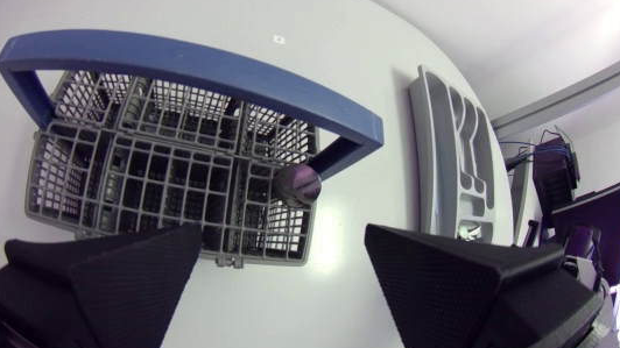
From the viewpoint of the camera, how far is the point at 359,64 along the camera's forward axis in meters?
0.45

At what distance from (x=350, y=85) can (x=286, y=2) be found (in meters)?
0.20

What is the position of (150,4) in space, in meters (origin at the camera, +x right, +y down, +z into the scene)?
(-0.237, -0.261, 0.287)

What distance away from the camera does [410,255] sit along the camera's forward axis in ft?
0.25

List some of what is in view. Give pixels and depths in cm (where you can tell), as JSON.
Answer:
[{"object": "basket", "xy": [155, 178]}, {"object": "blue handle", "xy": [202, 70], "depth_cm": 8.3}]

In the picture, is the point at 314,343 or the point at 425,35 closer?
the point at 314,343

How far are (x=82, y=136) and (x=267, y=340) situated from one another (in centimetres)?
28.9

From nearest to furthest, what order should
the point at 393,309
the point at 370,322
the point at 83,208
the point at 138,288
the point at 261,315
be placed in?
the point at 138,288
the point at 393,309
the point at 83,208
the point at 261,315
the point at 370,322

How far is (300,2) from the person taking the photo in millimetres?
426

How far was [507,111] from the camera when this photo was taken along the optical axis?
998 mm

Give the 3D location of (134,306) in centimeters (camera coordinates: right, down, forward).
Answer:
(-4.6, 3.7, 5.3)

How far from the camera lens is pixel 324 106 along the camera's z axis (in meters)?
0.11

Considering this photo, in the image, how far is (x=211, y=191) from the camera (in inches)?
6.66

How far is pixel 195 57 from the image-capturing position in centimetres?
8.3

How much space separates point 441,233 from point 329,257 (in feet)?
0.82

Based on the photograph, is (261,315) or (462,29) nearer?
(261,315)

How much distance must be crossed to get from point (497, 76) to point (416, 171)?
28.92 inches

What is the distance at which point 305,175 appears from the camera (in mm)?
172
